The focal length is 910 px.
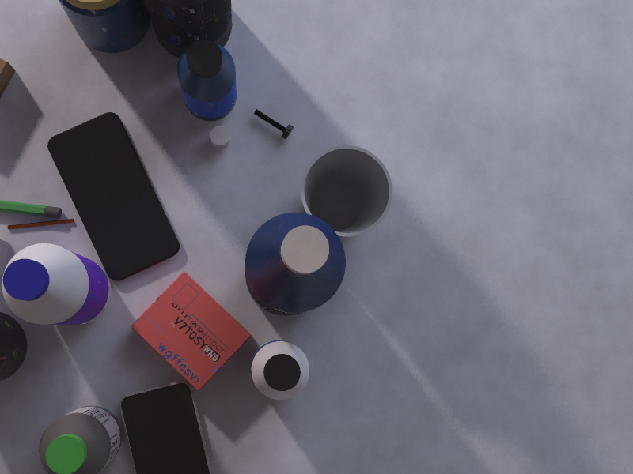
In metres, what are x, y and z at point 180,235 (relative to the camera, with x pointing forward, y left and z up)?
(0.868, 0.129, 0.001)

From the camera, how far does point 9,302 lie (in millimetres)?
701

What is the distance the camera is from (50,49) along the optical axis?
87.6 centimetres

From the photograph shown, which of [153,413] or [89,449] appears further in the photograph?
[153,413]

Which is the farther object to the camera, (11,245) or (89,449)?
(11,245)

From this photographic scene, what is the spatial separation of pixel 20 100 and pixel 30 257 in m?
0.24

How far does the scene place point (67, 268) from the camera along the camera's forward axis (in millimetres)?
701

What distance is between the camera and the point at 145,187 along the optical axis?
86.1 cm

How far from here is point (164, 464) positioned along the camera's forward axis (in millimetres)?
837

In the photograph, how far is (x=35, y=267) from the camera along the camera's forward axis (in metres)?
0.65

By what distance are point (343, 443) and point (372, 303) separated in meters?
0.14

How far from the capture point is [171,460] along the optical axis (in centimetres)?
83.8

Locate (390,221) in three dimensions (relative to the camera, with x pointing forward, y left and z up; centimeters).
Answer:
(88.4, -7.2, 1.5)

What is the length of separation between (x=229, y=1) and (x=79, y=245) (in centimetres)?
26.7

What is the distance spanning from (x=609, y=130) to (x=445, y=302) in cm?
24.1

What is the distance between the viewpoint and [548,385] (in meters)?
0.88

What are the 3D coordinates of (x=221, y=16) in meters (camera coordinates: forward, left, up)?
(0.805, 0.084, 0.195)

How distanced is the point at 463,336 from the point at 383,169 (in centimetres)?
19.9

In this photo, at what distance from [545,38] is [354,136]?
0.22m

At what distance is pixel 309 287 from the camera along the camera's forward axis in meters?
0.65
